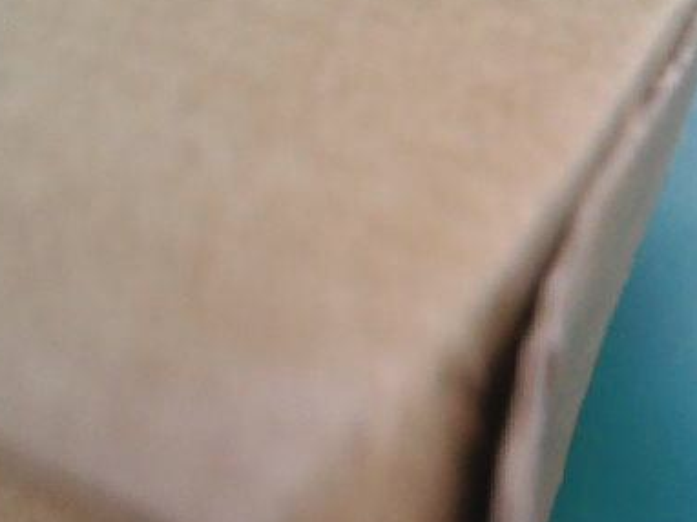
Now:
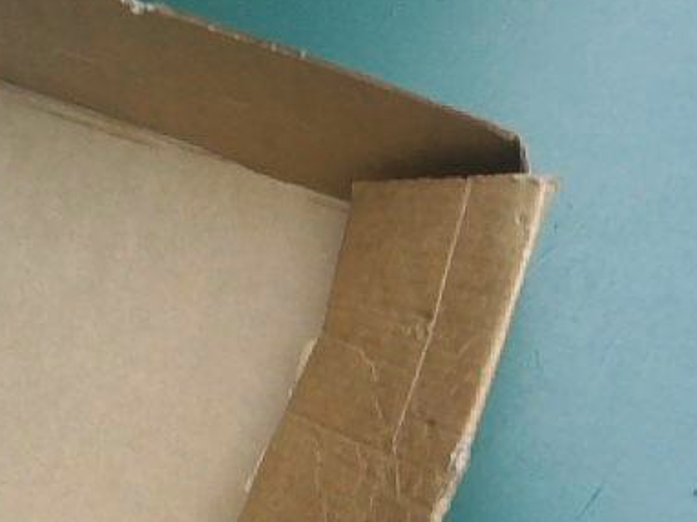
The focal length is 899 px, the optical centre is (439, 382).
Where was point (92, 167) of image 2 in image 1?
out of view
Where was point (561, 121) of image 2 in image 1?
out of view
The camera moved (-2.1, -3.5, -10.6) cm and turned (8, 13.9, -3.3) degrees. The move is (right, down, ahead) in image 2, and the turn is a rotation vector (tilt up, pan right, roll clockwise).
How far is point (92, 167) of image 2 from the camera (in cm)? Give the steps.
Same point in image 1: out of view, so can't triangulate
Depth ≈ 35.0 cm
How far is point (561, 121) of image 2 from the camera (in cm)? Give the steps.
Same point in image 1: out of view, so can't triangulate
Depth ≈ 36.0 cm
